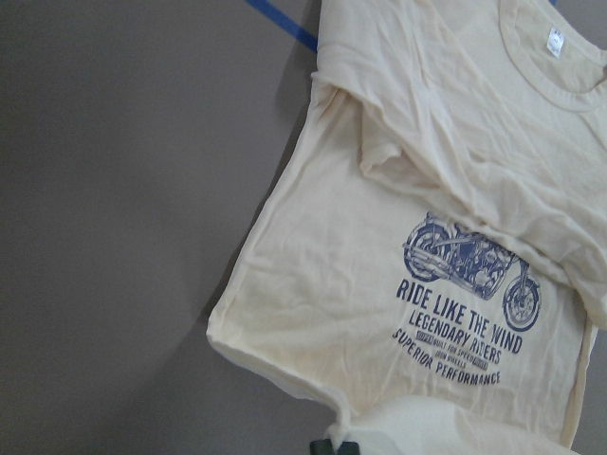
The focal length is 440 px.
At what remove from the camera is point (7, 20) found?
0.817 feet

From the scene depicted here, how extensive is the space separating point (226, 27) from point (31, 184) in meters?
0.159

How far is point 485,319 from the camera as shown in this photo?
39.8 centimetres

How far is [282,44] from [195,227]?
0.479 ft

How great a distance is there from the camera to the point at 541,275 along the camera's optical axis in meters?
0.431

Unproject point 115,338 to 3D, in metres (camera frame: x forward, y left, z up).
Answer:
(0.275, 0.118, -0.068)

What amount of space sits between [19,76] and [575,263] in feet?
1.581

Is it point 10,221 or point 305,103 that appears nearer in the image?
point 10,221

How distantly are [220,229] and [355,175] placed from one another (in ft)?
0.371

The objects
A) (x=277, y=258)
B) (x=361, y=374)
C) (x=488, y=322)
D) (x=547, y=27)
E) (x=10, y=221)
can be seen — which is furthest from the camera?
(x=547, y=27)

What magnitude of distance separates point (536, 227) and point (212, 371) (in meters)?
0.316

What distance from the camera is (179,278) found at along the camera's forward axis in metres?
0.290

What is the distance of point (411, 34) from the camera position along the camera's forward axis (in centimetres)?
34.2

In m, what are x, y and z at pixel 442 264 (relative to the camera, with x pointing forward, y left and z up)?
(0.378, -0.119, -0.030)

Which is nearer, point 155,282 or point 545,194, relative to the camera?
point 155,282

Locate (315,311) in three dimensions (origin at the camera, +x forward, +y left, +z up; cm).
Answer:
(32.7, -0.8, -6.0)

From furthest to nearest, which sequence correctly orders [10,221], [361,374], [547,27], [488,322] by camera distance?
[547,27]
[488,322]
[361,374]
[10,221]

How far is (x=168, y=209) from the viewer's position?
287mm

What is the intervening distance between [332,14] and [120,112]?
0.507 feet

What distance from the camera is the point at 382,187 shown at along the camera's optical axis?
353 mm

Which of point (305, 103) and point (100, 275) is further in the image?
point (305, 103)

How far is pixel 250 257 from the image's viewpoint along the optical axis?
12.14 inches

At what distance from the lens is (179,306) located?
0.952ft
